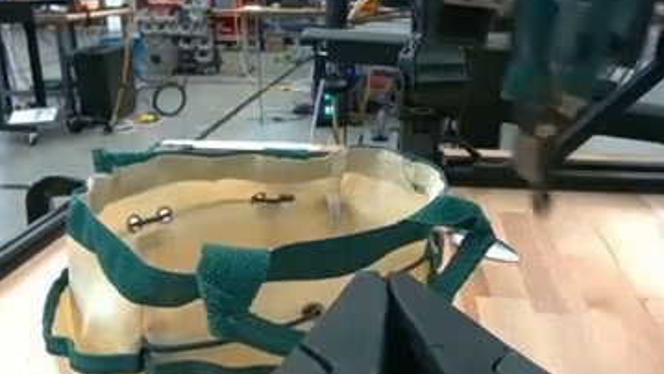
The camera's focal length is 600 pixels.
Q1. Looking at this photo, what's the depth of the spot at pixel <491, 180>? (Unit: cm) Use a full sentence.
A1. In camera coordinates, the spot at pixel <491, 180> has a depth of 68.4 cm.

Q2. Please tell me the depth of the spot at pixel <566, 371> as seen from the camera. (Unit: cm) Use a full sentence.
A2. As far as I can tell, the spot at pixel <566, 371> is 38.6 cm from the camera.

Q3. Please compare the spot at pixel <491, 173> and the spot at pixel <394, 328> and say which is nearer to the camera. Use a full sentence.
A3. Measured from the camera, the closer of the spot at pixel <491, 173> and the spot at pixel <394, 328> is the spot at pixel <394, 328>.

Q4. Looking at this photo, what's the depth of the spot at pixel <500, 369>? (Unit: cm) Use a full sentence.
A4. The photo places the spot at pixel <500, 369> at a depth of 6.9 cm.

